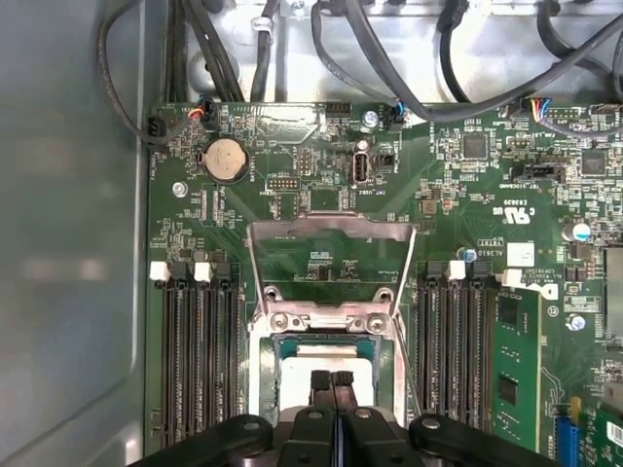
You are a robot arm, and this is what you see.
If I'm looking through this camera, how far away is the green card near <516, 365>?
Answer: 0.164 meters
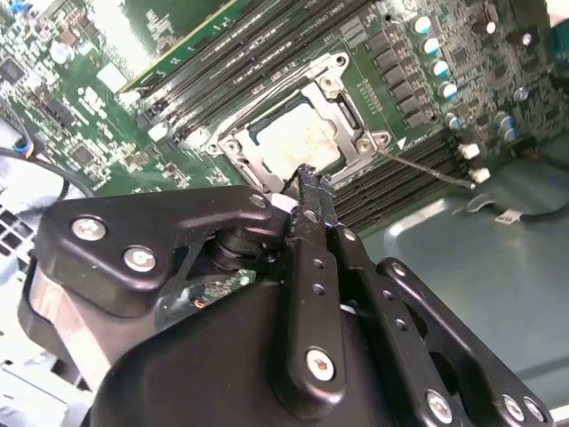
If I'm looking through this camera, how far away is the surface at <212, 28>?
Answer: 0.170 meters
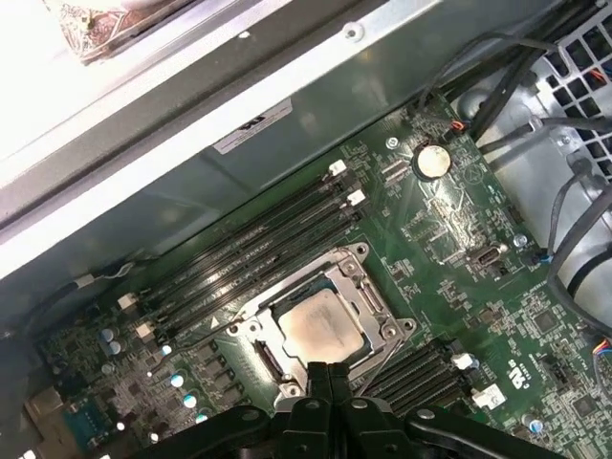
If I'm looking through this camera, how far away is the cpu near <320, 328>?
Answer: 0.228 meters
